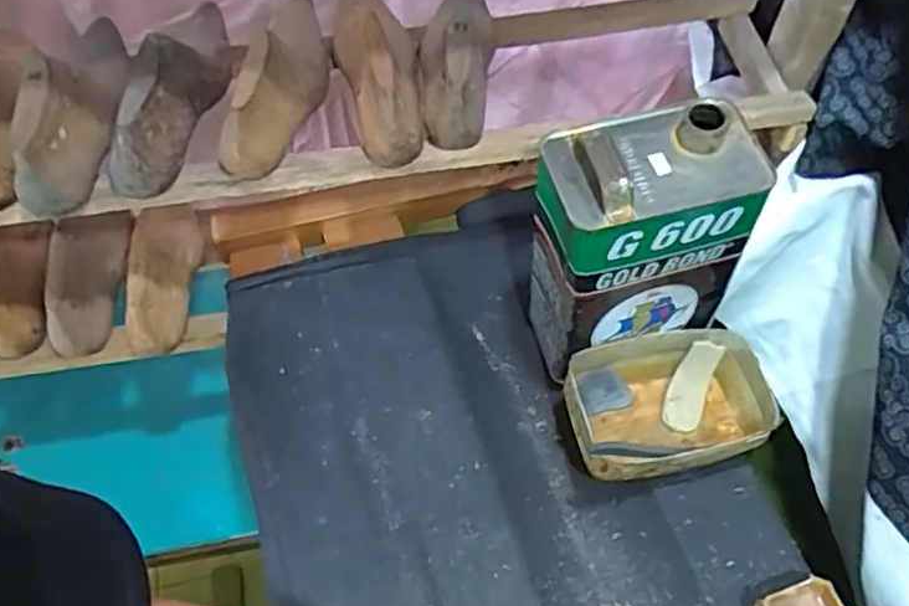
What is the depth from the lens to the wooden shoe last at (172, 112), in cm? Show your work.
Edge pixels: (217, 6), (115, 195)
True size across the view ≈ 18.7 cm
Size in pixels = √((217 - 115)² + (195 - 6)²) = 215 px
Focal length ≈ 730 px
Distance from the camera = focal length × true size / size in pixels = 730 × 18.7 / 215 = 63.5 cm
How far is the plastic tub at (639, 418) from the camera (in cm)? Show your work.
Edge pixels: (570, 427), (765, 380)
True size across the view ≈ 19.0 cm
Size in pixels = √((765 - 570)² + (427 - 380)²) = 201 px
Distance from the camera = focal length × true size / size in pixels = 730 × 19.0 / 201 = 69.0 cm
